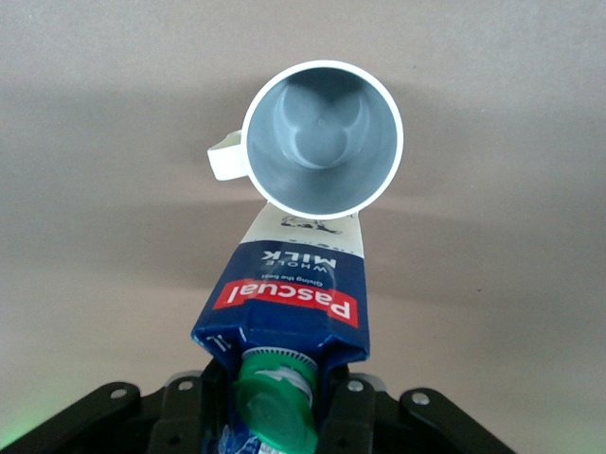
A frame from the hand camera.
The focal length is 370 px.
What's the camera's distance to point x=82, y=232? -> approximately 321 mm
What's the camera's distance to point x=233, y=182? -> approximately 296 mm
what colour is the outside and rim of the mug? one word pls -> White
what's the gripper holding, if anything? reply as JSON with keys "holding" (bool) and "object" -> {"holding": true, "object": "milk carton"}
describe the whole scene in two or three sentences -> A black gripper at the bottom of the frame has a Pascual whole milk carton with a green cap between its jaws. The carton points towards an empty white mug with its handle to the left. Both are seen against a plain greyish-beige surface.
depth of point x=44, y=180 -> approximately 303 mm
